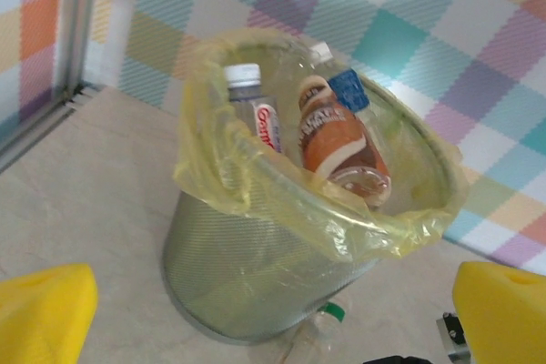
If a detector's box slid from the brown-and-orange labelled bottle near (338,149) onto the white-capped bottle near (255,108) by mistake, did it slide left or right?
=> left
Suppose someone rolled the white-capped bottle near (255,108) directly at the brown-and-orange labelled bottle near (338,149). Would it head toward the right or left of the photo?
=> right
